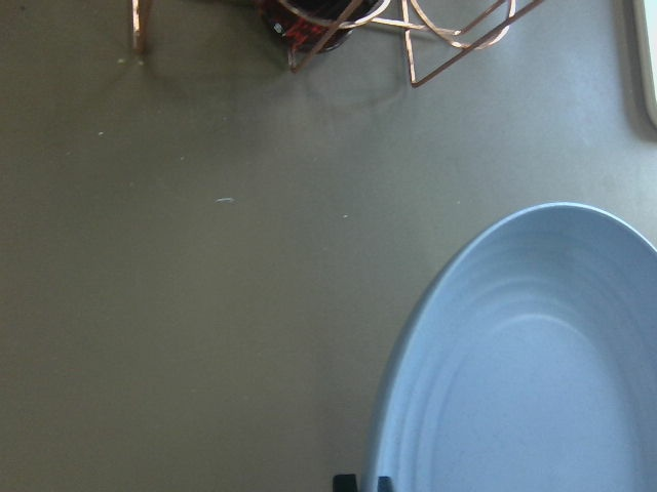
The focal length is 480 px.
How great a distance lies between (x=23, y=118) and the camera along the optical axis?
0.23 metres

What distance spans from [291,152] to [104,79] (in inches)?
4.29

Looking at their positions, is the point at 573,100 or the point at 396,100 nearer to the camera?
the point at 396,100

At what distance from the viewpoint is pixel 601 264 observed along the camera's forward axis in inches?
9.36

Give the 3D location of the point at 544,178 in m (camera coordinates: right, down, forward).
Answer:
(0.175, -0.057, 0.389)

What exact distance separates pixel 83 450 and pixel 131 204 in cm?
12.5

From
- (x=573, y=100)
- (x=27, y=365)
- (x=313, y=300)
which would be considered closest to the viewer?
(x=27, y=365)

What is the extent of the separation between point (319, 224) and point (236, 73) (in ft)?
0.34

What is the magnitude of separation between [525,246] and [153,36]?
8.88 inches

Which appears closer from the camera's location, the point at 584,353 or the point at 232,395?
the point at 584,353

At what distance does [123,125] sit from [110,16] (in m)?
0.06

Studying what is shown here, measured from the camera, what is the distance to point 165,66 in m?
0.27

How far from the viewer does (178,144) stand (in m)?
0.27

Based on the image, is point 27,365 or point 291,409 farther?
point 291,409

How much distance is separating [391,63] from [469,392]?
0.759 ft

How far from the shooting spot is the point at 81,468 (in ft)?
0.76

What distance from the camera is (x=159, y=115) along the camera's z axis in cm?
26.4

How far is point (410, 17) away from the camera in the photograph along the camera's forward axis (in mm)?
345

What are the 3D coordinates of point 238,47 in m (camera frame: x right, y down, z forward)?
(-0.054, -0.121, 0.287)

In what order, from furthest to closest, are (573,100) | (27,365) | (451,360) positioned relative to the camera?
(573,100)
(27,365)
(451,360)

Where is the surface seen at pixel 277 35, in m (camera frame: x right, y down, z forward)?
(-0.032, -0.132, 0.295)

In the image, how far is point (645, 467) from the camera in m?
0.24

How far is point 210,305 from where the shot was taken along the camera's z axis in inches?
10.43
